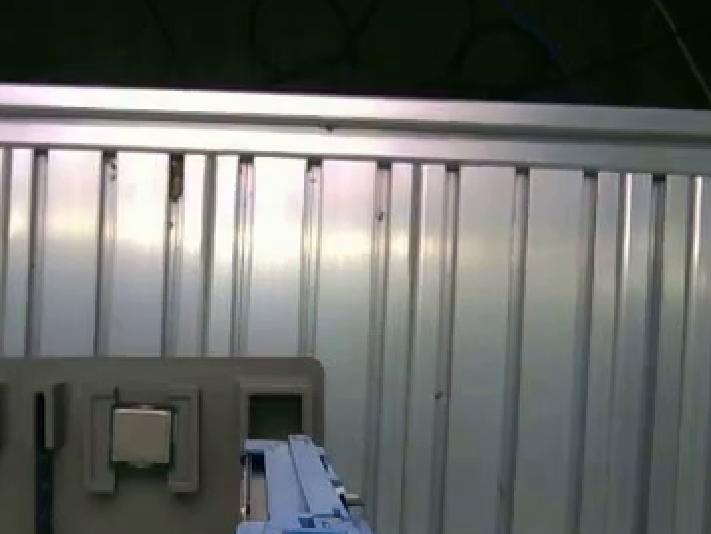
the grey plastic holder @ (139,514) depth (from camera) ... 43.3 centimeters.
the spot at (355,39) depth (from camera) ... 133.4 centimeters.
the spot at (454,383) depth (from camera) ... 46.9 centimeters.
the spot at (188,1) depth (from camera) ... 130.7 centimeters.
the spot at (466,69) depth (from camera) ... 135.2 centimeters.
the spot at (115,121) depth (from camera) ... 46.9 centimeters.
